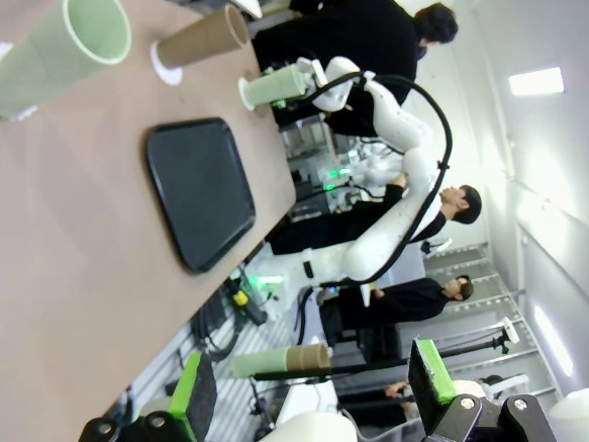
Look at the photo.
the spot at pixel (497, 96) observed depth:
354 centimeters
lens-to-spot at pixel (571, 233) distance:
253 centimeters
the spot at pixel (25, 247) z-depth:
31 centimeters
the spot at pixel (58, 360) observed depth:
32 centimeters
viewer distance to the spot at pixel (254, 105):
103 centimeters
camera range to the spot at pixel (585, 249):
231 centimeters
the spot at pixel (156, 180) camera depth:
54 centimeters
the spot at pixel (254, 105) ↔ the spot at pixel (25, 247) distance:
82 centimeters
